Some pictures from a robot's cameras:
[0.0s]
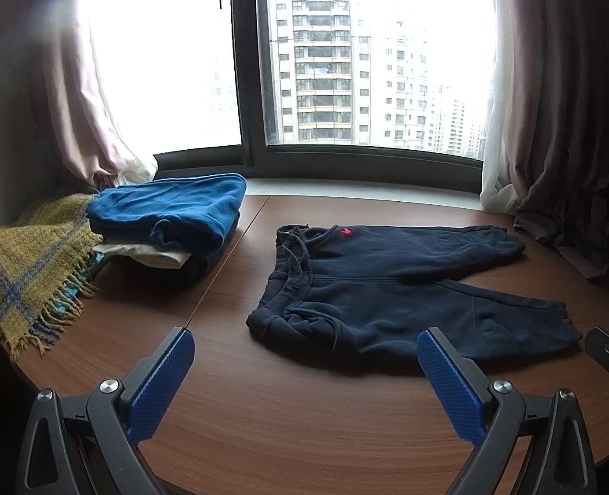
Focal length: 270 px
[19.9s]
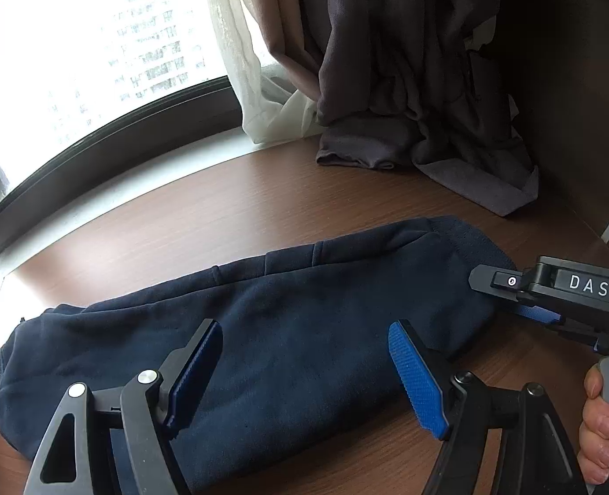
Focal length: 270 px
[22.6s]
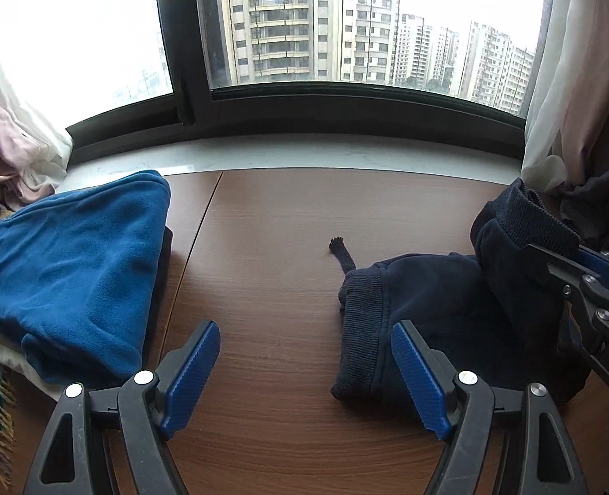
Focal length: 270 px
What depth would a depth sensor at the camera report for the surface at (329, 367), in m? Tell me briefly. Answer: Depth: 0.219m.
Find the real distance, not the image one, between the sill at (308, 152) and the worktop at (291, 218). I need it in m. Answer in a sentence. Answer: My estimate is 0.164m.
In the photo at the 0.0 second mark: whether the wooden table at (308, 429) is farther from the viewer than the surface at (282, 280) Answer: Nope
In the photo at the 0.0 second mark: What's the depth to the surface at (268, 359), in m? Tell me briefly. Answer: Estimated at 0.301m.
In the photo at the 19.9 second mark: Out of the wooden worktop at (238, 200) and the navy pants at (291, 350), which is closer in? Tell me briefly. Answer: The navy pants.
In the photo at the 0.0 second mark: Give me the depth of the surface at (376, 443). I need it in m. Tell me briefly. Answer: Close to 0.208m.
